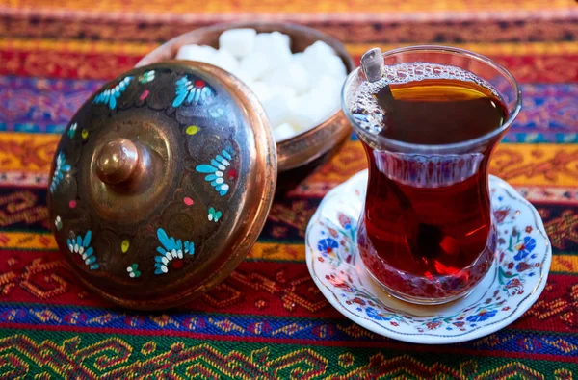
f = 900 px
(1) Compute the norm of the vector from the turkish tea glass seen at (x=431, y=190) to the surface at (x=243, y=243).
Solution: 8.2 cm
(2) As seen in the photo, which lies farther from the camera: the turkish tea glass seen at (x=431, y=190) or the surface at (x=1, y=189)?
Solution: The surface at (x=1, y=189)
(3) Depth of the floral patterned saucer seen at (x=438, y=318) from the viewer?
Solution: 34.5 cm
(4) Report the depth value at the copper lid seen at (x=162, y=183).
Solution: 36.3 cm
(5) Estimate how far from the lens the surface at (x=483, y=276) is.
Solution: 35.4 cm
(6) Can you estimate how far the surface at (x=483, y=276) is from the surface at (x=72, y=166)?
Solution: 17.8 cm
